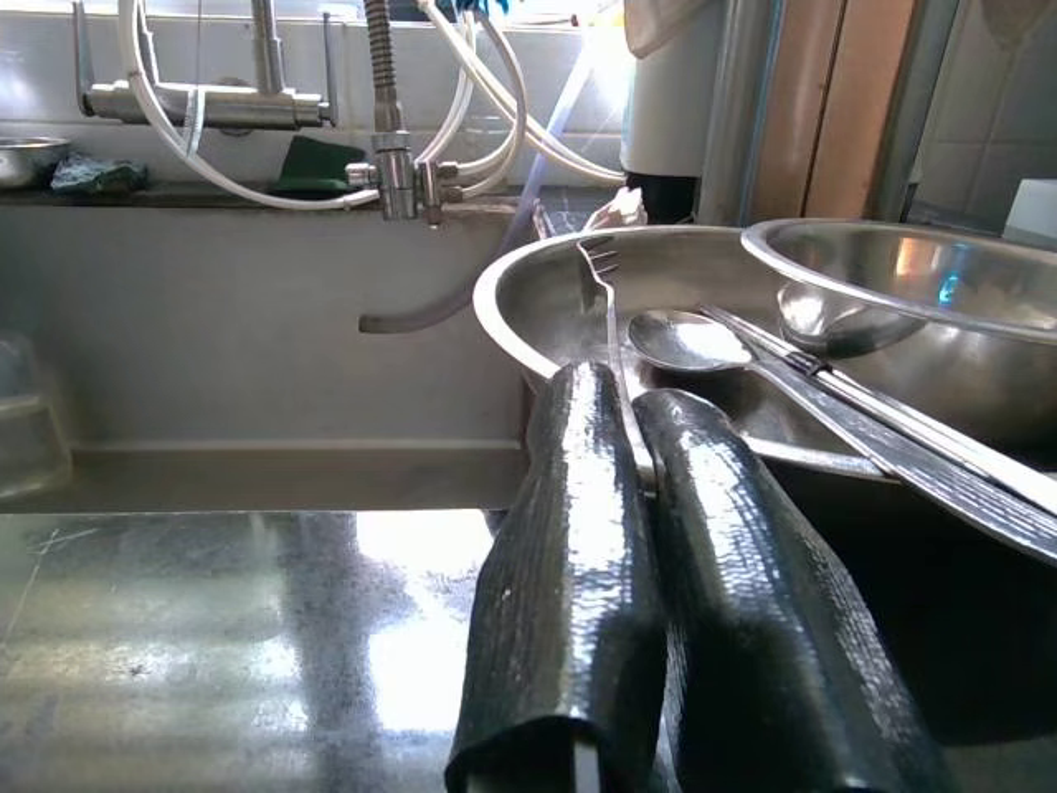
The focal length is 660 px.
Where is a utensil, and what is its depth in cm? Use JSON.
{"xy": [1003, 516], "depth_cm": 9.5}
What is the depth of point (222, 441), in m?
0.642
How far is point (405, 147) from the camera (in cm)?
41.0
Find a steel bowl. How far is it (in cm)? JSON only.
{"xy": [27, 157], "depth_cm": 52.8}
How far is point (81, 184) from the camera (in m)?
0.519
